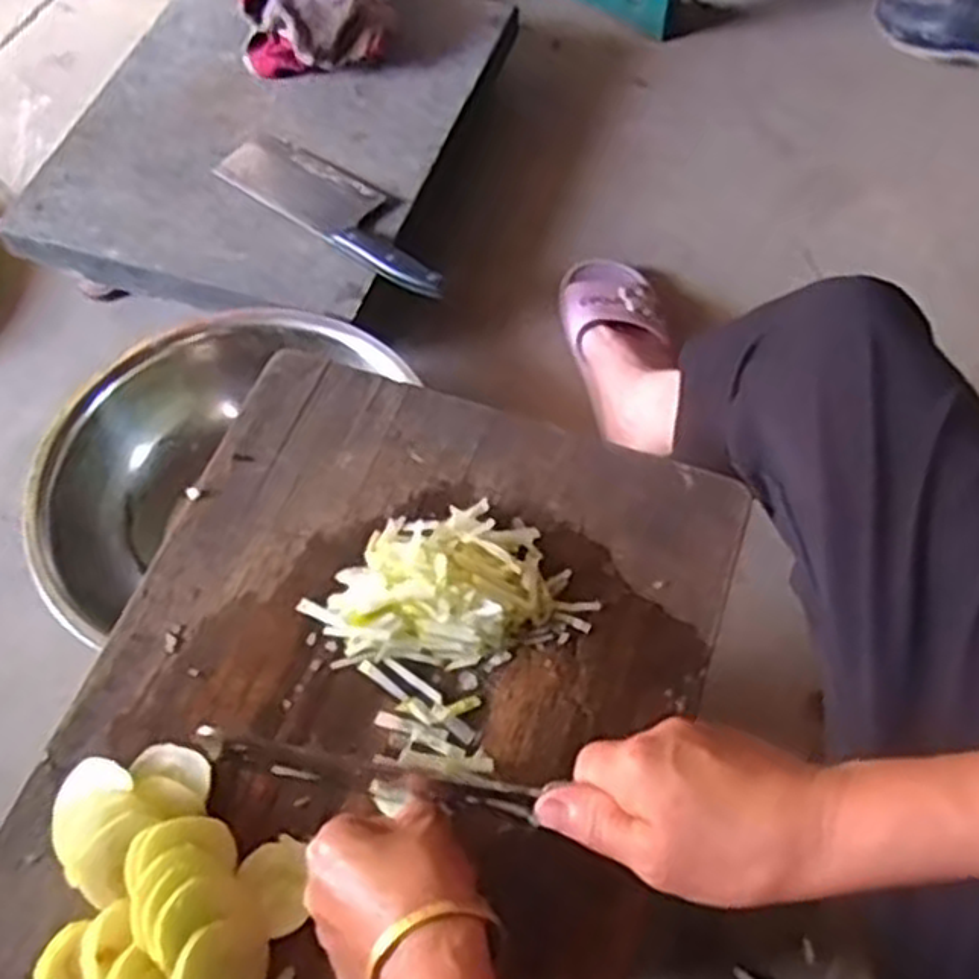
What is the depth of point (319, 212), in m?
1.019
